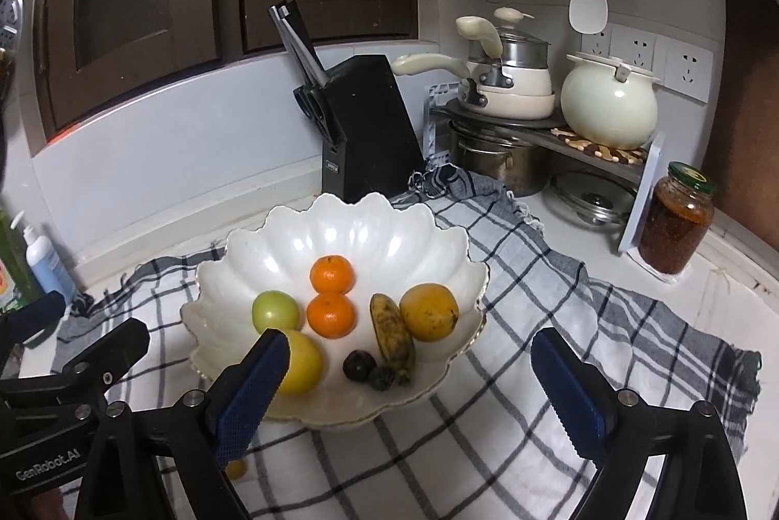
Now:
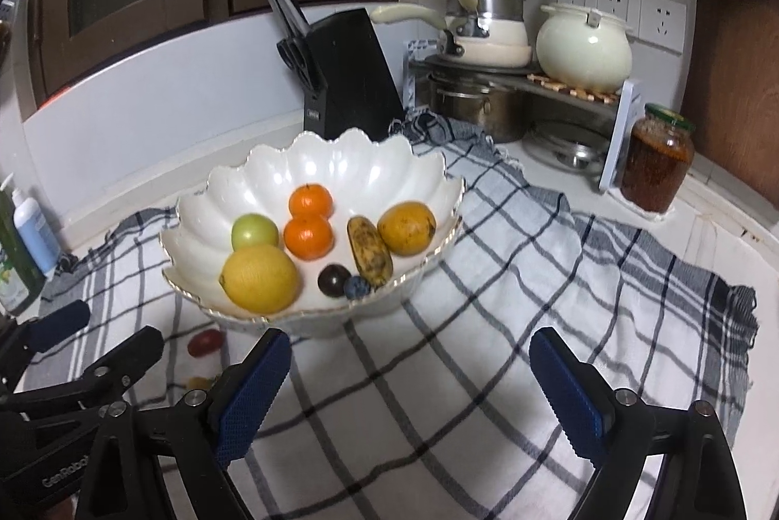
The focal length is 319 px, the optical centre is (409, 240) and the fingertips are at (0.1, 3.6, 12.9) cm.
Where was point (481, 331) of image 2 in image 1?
[497, 415]
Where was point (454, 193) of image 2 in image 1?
[477, 279]
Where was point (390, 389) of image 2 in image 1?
[411, 470]
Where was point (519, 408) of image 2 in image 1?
[527, 487]
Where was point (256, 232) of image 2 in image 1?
[277, 312]
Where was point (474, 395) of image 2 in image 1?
[488, 477]
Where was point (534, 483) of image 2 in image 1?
out of view
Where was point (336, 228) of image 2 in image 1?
[358, 305]
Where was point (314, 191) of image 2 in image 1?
[336, 265]
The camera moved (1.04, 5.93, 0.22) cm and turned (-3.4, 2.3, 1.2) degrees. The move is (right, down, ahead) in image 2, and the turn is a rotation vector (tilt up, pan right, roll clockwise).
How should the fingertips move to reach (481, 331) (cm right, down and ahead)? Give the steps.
Same point in image 1: (497, 415)
Lens distortion: too large to triangulate
Estimated depth ≈ 23.6 cm
Right of the camera ≈ 5.6 cm
Down from the camera ≈ 7.1 cm
Offset = (right, down, depth) - fingertips = (5.6, 7.1, 23.6) - (0.1, 3.6, 12.9) = (5.5, 3.5, 10.7) cm
Between the fingers? no
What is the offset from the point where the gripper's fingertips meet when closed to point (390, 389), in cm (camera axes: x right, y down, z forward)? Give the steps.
Same point in image 1: (411, 470)
Lens distortion: too large to triangulate
Estimated depth ≈ 19.9 cm
Right of the camera ≈ -1.3 cm
Down from the camera ≈ 10.1 cm
Offset = (right, down, depth) - fingertips = (-1.3, 10.1, 19.9) - (0.1, 3.6, 12.9) = (-1.4, 6.5, 7.0) cm
Between the fingers? no
